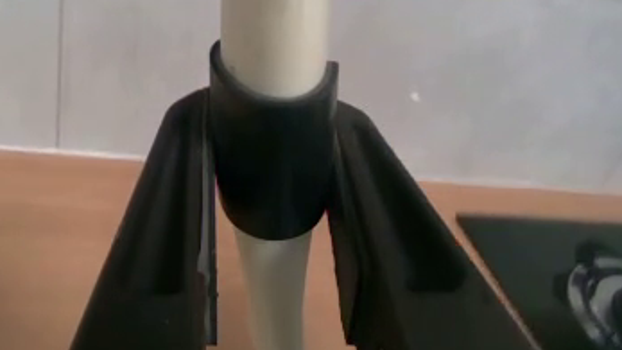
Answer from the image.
At what distance from the camera does the spot at pixel (0,230) appear, in centimeters? No need to be exact. Format: JSON
=> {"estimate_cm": 53}
What distance is the spot at pixel (97,185) from the camera at, in centimeters? No need to be exact. Format: JSON
=> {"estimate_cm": 63}
Work out how far the spot at pixel (65,293) is from the camera's viewpoint. Use centimeters. No need to be exact. Format: JSON
=> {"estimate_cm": 51}
camera to the spot at pixel (554,183) distance pls
Use centimeters. No need to be exact. Format: JSON
=> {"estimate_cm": 95}
Please compute the straight-line distance between the spot at pixel (0,230) and the spot at pixel (36,103). Use centimeters. No need to be exact. Format: JSON
=> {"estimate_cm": 17}
distance from camera to the spot at pixel (468,11), in centimeters? No need to be exact. Format: JSON
=> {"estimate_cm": 70}
